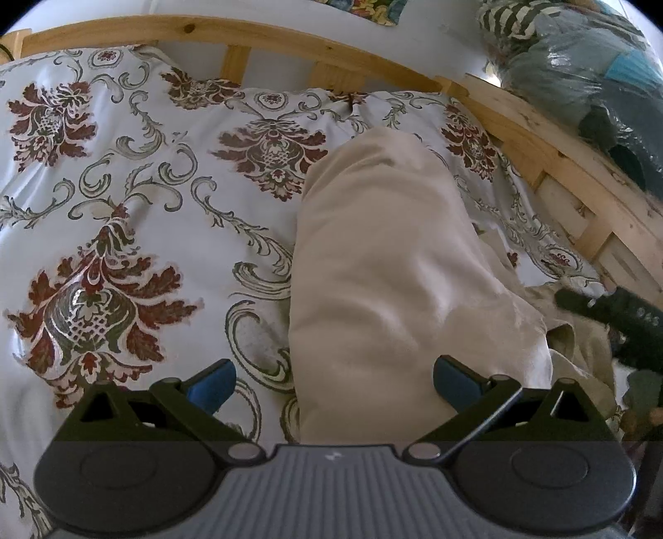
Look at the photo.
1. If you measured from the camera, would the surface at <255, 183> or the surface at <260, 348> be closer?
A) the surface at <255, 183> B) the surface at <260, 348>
B
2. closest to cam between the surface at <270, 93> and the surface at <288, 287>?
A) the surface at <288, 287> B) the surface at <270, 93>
A
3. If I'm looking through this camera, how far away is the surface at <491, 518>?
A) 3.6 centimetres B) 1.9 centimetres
A
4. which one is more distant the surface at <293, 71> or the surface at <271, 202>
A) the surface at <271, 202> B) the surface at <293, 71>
B
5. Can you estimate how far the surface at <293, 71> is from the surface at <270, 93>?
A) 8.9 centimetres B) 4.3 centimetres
A
